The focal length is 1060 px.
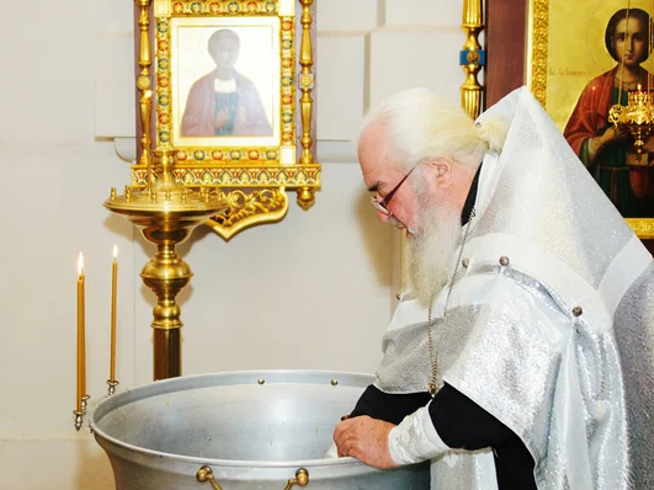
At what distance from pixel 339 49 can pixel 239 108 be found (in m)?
0.38

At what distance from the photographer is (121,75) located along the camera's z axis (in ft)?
11.2

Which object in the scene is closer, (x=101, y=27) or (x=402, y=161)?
(x=402, y=161)

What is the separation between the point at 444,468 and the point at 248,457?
0.51 m

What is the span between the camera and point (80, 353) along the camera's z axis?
6.75ft

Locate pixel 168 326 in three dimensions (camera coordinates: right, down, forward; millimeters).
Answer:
(-432, 223, 2874)

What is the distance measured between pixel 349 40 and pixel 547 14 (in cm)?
64

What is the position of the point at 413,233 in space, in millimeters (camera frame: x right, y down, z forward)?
(176, -24, 2159)

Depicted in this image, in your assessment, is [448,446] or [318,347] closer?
[448,446]

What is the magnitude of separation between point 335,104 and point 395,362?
1.45 meters

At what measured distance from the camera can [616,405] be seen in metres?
1.86

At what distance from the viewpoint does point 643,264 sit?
2.01m

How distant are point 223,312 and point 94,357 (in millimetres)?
474

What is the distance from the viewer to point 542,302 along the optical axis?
183 centimetres

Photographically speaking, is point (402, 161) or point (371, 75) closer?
point (402, 161)

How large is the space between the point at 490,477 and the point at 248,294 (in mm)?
1754

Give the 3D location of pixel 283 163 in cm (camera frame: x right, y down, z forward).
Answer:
(-14, -26, 333)

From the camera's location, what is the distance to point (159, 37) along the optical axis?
10.9ft

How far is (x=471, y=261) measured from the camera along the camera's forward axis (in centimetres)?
196

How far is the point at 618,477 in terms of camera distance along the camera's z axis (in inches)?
73.9

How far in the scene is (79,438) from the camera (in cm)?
365
